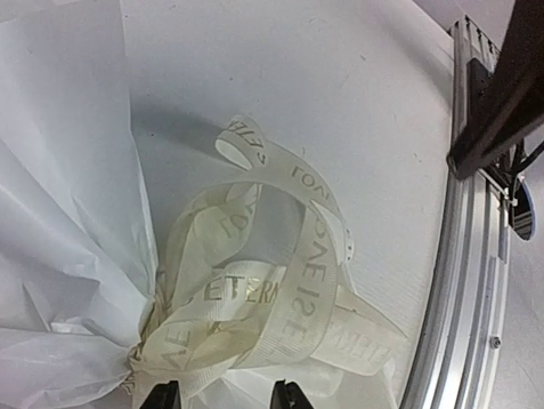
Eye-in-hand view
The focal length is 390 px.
- lateral move to align with the narrow cream-white fabric ribbon seen at (244,314): Right by 0.5 centimeters
- remaining fingertip advance to the narrow cream-white fabric ribbon seen at (244,314): 4.3 centimeters
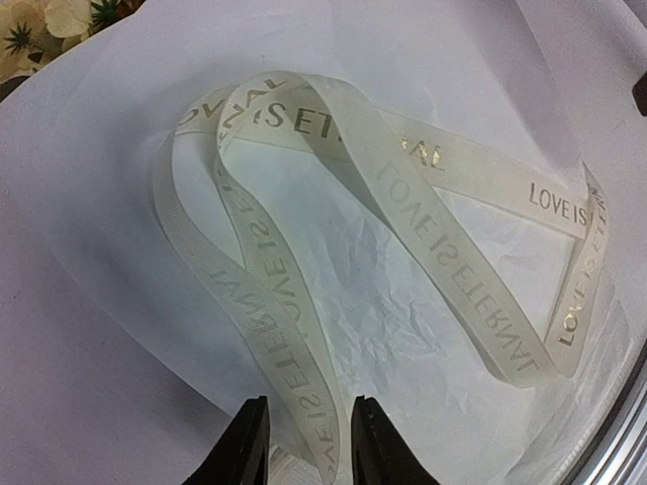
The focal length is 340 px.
- lateral move to align with the narrow cream-white fabric ribbon seen at (402,157): Right by 3.3 centimeters
- remaining fingertip advance to the narrow cream-white fabric ribbon seen at (402,157): 6.5 centimeters
